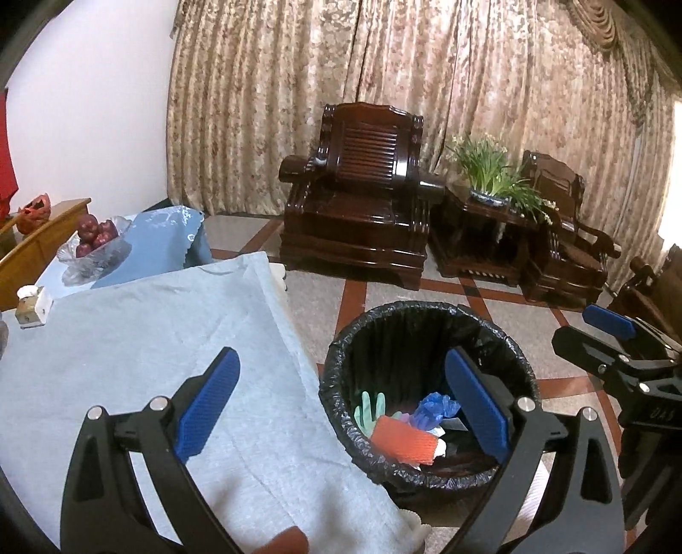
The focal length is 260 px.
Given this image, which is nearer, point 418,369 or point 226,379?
point 226,379

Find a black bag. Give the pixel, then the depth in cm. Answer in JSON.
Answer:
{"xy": [426, 315], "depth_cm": 45.4}

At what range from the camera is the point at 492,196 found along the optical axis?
1.366 m

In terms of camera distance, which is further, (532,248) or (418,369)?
(532,248)

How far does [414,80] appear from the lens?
4.850 feet

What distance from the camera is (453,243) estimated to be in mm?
1484

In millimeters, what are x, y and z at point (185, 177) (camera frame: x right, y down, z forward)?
(-1484, -954, 2007)

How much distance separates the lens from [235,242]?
1739 millimetres

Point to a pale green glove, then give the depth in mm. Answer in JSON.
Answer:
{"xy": [369, 411], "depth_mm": 453}

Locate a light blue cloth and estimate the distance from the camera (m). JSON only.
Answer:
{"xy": [128, 341], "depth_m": 0.332}

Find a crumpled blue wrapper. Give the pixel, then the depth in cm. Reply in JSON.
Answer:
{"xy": [435, 407], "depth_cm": 45.5}

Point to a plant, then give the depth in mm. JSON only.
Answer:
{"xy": [490, 171], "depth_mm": 1329}

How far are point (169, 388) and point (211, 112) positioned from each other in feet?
7.461

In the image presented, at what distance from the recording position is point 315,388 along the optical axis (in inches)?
12.23

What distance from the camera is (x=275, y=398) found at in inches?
12.06

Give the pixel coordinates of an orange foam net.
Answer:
[403,441]

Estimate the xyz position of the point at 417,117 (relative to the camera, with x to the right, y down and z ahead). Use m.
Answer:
(0.510, -1.114, 1.509)

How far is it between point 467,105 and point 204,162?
2221 mm

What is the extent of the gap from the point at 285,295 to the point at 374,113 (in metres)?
1.584

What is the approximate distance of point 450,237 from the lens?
5.000 ft

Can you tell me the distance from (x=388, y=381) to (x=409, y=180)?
129.9 centimetres

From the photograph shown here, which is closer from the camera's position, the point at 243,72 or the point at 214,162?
the point at 243,72

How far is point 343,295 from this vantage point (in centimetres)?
134.6
